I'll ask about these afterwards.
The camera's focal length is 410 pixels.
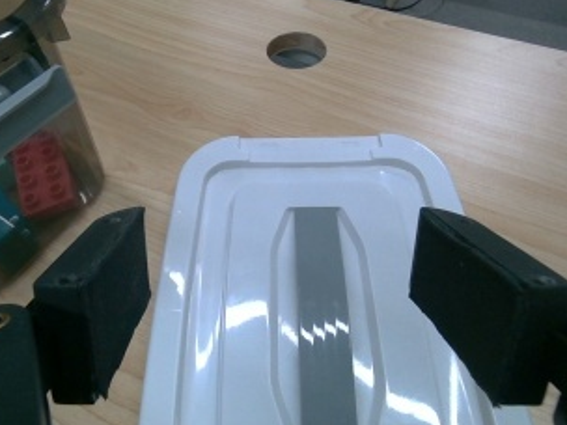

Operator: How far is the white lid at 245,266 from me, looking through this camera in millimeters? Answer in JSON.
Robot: {"answer_mm": 228}
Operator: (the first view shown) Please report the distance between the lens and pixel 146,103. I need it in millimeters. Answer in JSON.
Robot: {"answer_mm": 303}
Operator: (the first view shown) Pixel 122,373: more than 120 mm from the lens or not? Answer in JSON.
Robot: {"answer": true}
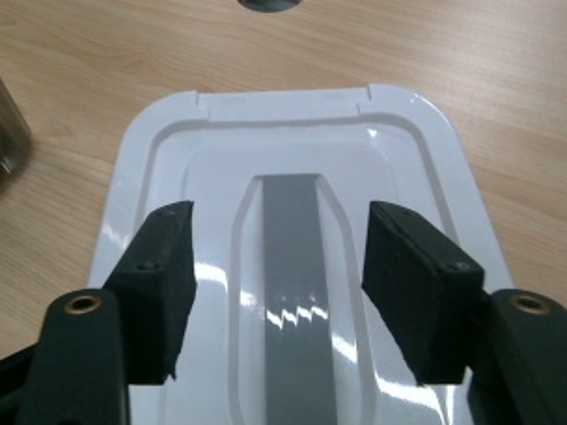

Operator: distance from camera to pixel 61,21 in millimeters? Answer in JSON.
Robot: {"answer_mm": 264}
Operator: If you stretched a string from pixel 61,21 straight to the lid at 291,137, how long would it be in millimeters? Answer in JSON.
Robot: {"answer_mm": 190}
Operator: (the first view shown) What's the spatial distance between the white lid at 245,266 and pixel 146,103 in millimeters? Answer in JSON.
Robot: {"answer_mm": 160}
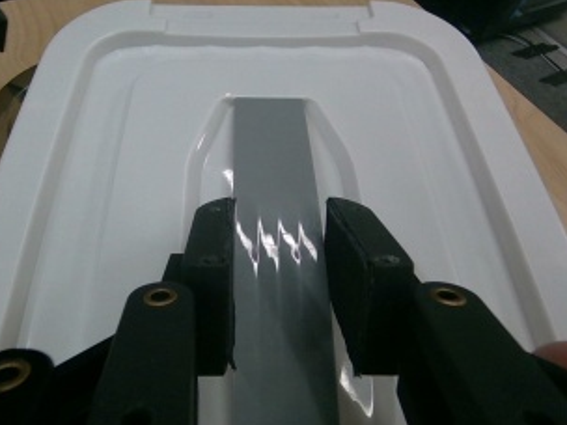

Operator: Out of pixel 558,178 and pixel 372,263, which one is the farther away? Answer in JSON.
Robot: {"answer": "pixel 558,178"}
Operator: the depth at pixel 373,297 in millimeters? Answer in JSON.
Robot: {"answer_mm": 75}
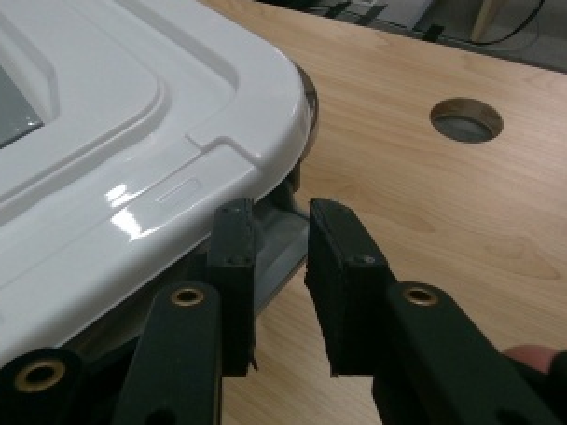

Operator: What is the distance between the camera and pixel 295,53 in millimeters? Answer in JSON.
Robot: {"answer_mm": 371}
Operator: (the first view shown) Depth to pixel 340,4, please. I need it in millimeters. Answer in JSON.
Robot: {"answer_mm": 375}
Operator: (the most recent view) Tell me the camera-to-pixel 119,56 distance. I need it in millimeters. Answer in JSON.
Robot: {"answer_mm": 165}
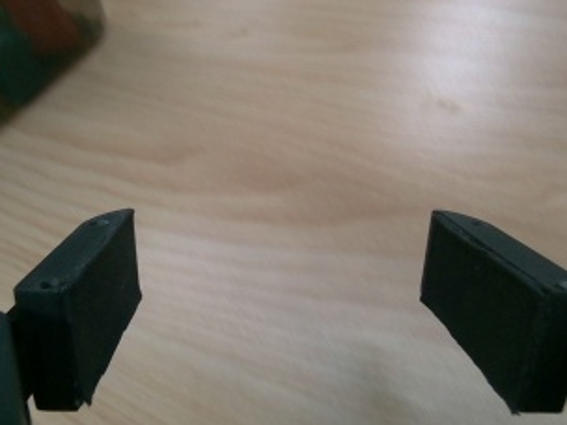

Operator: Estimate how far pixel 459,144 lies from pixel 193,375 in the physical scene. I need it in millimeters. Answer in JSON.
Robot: {"answer_mm": 148}
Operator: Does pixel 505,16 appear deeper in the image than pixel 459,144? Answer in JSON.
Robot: {"answer": true}
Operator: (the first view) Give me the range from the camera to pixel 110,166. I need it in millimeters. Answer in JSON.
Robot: {"answer_mm": 269}
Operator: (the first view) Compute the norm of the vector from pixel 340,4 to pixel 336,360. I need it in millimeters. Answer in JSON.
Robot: {"answer_mm": 317}
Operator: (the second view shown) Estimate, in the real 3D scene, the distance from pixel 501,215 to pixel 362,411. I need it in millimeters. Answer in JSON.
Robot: {"answer_mm": 111}
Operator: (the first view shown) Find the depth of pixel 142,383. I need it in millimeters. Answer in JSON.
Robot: {"answer_mm": 196}
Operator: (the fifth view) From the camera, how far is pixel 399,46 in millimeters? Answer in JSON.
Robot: {"answer_mm": 228}
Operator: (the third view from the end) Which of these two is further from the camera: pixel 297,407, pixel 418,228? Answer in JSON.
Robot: {"answer": "pixel 418,228"}
